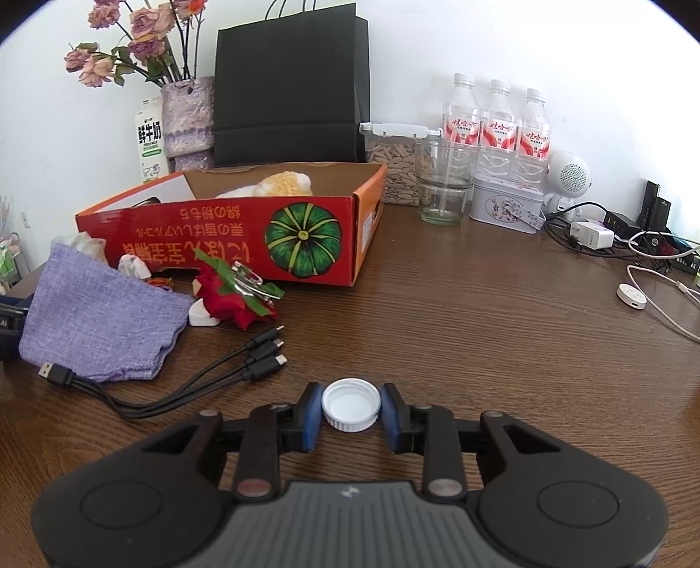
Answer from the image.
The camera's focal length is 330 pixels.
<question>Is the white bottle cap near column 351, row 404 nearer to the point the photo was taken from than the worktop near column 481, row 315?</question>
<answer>yep</answer>
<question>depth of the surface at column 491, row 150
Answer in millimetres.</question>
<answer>435 millimetres</answer>
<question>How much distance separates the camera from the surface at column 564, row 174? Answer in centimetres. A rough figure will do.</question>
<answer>41 centimetres</answer>
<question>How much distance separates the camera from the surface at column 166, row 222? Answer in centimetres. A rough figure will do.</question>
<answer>24 centimetres</answer>
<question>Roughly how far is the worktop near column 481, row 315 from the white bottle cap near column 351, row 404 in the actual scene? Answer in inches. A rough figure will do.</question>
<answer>6 inches</answer>
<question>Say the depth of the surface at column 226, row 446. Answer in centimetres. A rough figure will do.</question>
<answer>9 centimetres</answer>
